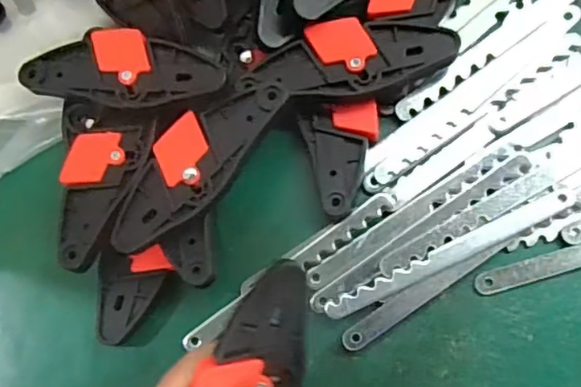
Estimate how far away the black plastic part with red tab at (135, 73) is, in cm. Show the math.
Opposite edges: (30, 60), (219, 91)
Physical size ~ 11.1 cm
Apparent size = sqrt((219 - 30)**2 + (91 - 60)**2) = 192 px
Focal length ~ 600 px
Distance = focal length * physical size / apparent size = 600 * 11.1 / 192 = 34.7 cm
